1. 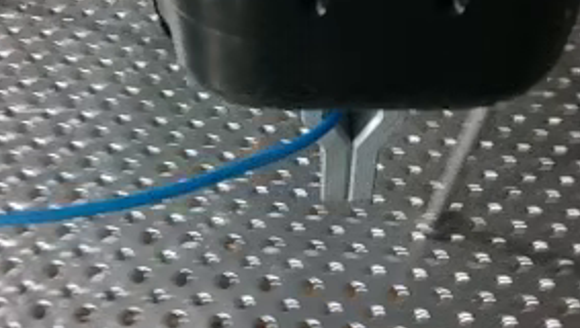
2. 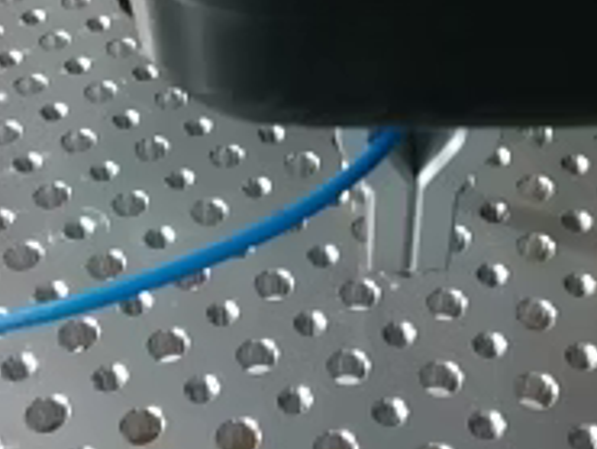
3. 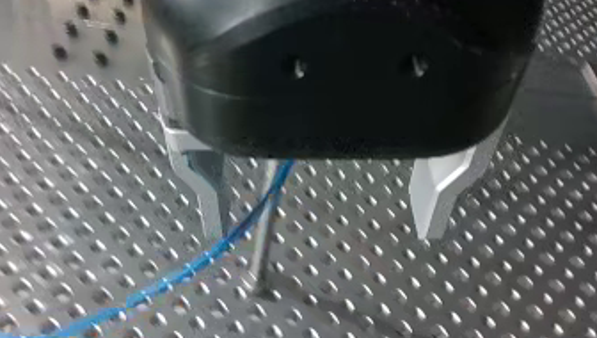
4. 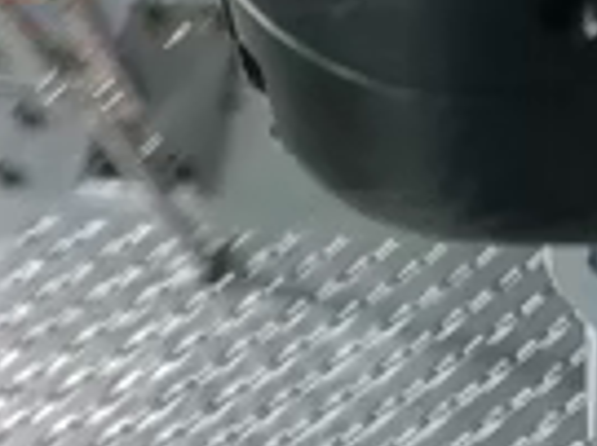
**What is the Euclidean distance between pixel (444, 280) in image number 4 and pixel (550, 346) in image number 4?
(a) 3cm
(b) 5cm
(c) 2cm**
(b) 5cm

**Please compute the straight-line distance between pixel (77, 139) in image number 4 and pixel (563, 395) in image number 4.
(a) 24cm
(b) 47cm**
(a) 24cm

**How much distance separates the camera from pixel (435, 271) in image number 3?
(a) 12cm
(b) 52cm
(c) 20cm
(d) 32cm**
(d) 32cm

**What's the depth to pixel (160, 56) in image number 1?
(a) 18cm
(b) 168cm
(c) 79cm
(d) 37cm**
(d) 37cm

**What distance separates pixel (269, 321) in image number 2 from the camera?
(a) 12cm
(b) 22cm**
(b) 22cm

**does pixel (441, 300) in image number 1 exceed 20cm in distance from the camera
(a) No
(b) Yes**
(b) Yes

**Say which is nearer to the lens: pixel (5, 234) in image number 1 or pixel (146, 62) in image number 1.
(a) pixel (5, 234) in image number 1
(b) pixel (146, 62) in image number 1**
(a) pixel (5, 234) in image number 1

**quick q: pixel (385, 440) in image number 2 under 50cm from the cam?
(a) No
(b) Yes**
(b) Yes

